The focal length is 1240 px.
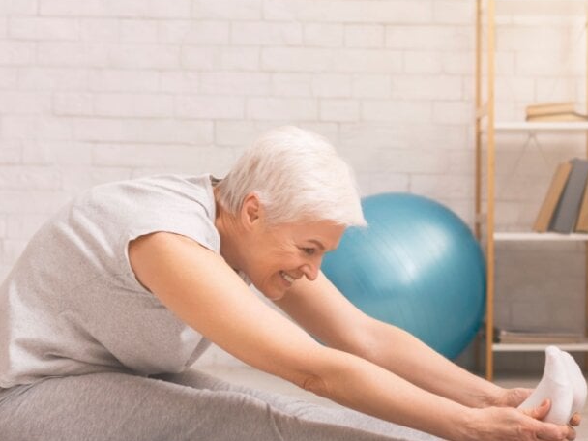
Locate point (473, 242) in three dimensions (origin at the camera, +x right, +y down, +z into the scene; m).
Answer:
(0.55, 0.07, 3.80)

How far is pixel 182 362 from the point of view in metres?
2.03

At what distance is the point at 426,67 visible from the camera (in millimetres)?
4257

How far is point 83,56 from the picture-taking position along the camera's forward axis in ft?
13.9

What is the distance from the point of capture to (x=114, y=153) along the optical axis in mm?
4246

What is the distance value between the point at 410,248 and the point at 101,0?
145 centimetres

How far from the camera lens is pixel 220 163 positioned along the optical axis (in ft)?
14.0

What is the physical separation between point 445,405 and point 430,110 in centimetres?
267

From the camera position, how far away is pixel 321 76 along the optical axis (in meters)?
4.26

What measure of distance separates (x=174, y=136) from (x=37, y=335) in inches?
93.1

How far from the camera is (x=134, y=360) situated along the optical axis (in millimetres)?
1968

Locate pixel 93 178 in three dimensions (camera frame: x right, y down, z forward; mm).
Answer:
(-689, -145, 4238)

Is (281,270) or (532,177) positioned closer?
(281,270)

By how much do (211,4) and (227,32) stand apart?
0.11m

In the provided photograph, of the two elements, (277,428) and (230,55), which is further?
(230,55)

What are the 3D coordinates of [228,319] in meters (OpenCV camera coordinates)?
(-0.09, 0.14, 1.70)

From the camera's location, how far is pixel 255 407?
75.2 inches

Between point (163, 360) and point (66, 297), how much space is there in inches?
7.5

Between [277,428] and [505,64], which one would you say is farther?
[505,64]

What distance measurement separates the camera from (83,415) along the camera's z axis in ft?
6.30

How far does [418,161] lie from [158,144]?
0.89 metres
